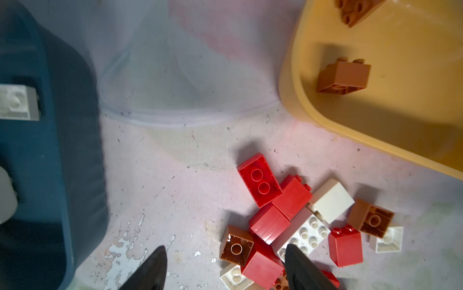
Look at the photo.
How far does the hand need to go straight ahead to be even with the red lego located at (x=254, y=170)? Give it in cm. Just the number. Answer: 9.3
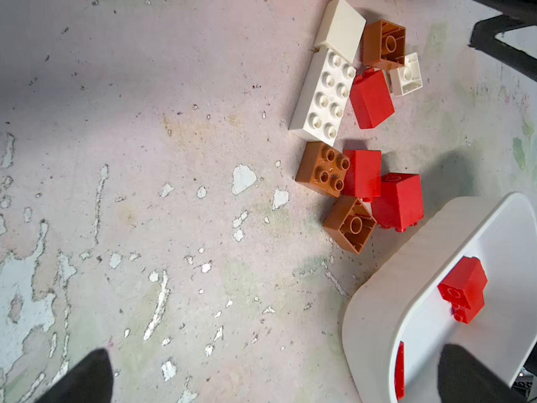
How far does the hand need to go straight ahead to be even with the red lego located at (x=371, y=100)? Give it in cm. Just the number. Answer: 21.5
